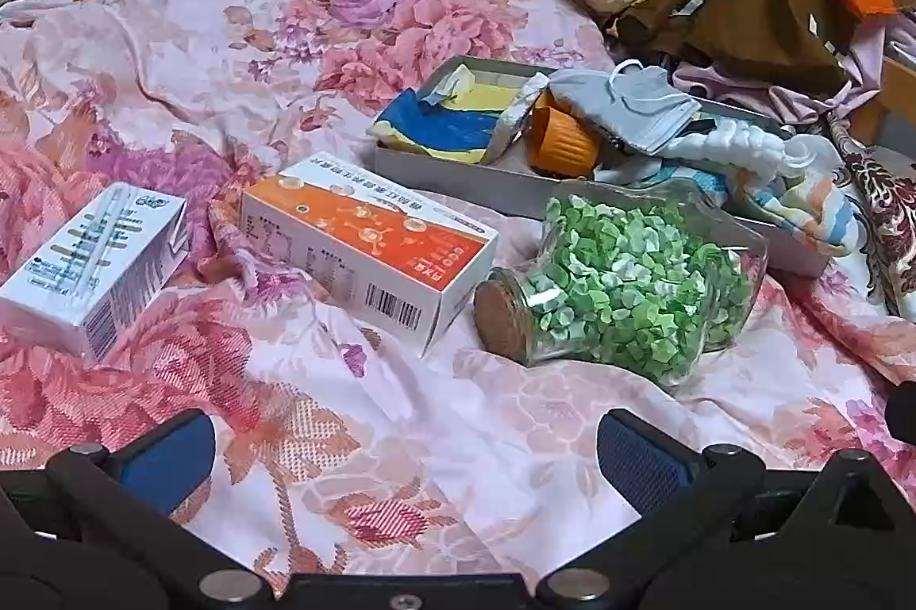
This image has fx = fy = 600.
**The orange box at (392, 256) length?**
I'd say 134 mm.

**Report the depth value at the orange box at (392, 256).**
It's about 300 mm away.

